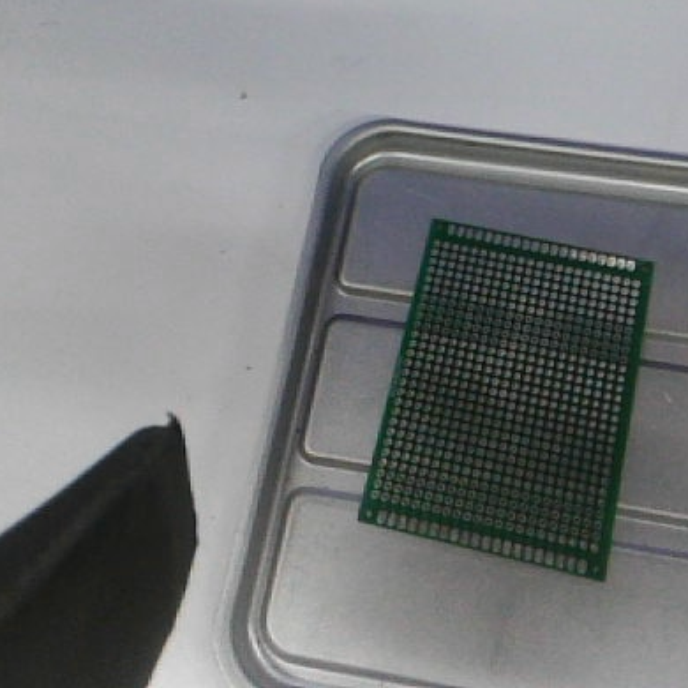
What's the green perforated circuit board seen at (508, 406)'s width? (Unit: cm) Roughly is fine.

Something like 6 cm.

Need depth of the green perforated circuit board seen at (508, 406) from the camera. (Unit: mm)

The green perforated circuit board seen at (508, 406) sits about 220 mm away.

